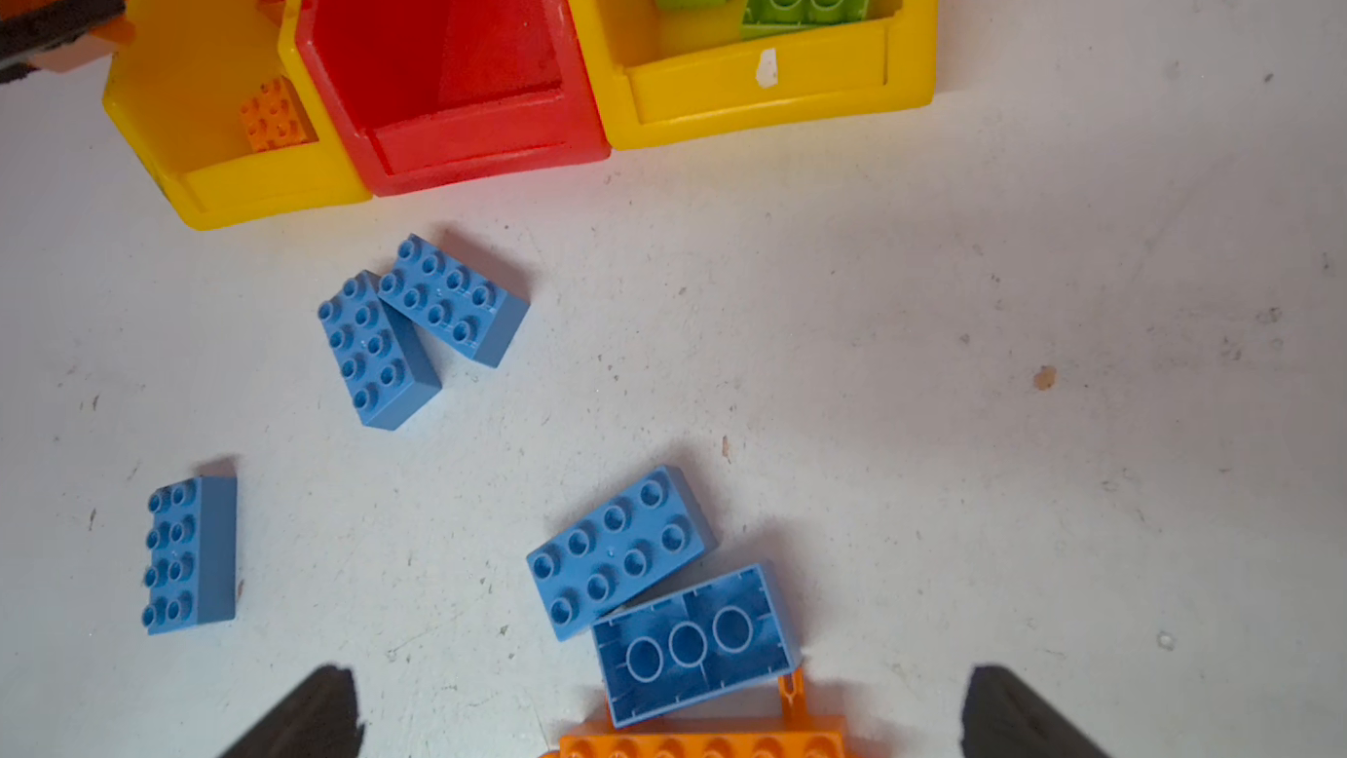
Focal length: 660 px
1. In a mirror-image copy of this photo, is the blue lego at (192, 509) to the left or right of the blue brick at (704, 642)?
right
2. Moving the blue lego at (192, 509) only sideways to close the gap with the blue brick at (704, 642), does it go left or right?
right
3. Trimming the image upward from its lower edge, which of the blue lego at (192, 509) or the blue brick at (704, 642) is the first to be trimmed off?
the blue brick
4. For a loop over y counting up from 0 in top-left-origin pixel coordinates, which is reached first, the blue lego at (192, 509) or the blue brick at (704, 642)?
the blue lego
